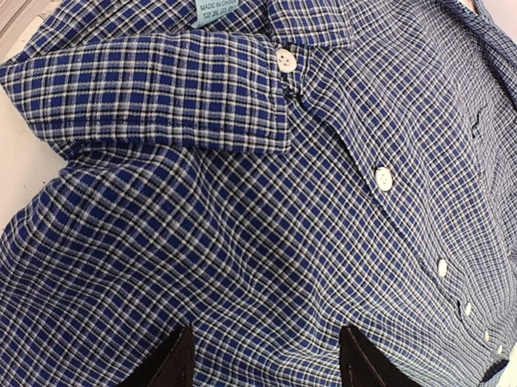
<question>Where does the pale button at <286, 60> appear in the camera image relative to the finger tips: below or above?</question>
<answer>above</answer>
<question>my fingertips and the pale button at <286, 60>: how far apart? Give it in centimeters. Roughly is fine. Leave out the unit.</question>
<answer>11</answer>
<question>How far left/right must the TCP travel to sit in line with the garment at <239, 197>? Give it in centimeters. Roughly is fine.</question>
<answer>left: 1</answer>
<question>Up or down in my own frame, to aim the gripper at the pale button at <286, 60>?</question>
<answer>up</answer>
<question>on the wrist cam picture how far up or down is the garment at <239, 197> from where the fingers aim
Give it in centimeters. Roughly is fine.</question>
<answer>up: 5</answer>
